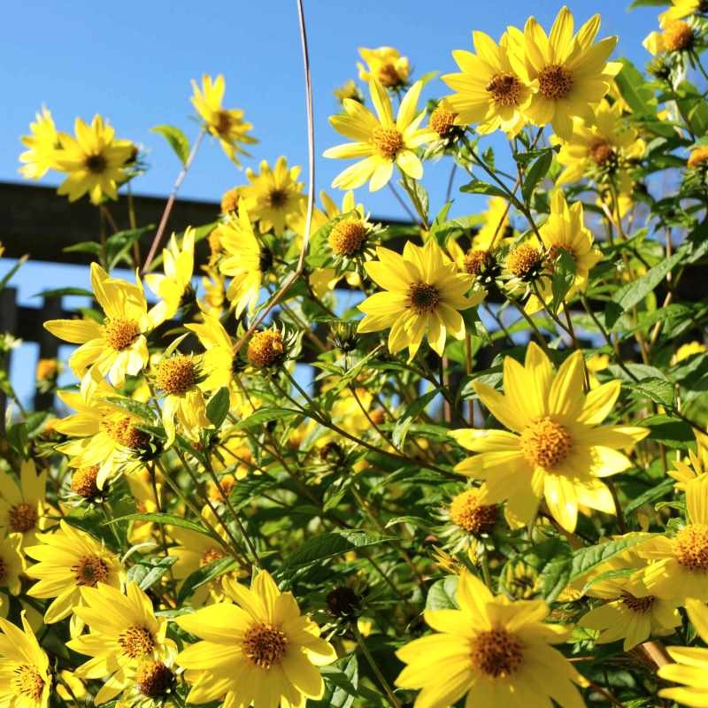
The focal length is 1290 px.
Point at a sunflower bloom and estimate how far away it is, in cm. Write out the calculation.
Pixel: (547, 440)
Edges: (534, 344), (565, 528)
Size in pixels = √((565 − 534)² + (528 − 344)²) = 187 px
Actual size ≈ 6.7 cm
Distance from the camera = focal length × actual size / size in pixels = 1290 × 6.7 / 187 = 46.2 cm
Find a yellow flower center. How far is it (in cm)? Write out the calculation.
Pixel: (496, 653)
Edges: (470, 648), (523, 657)
Size in pixels = √((523 − 470)² + (657 − 648)²) = 54 px
Actual size ≈ 1.8 cm
Distance from the camera = focal length × actual size / size in pixels = 1290 × 1.8 / 54 = 43.0 cm
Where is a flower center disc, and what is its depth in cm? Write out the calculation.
Pixel: (545, 443)
Edges: (521, 450), (570, 436)
Size in pixels = √((570 − 521)² + (450 − 436)²) = 51 px
Actual size ≈ 1.8 cm
Distance from the camera = focal length × actual size / size in pixels = 1290 × 1.8 / 51 = 45.5 cm
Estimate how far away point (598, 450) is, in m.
0.466
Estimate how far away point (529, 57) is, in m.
0.563
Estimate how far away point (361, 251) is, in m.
0.605
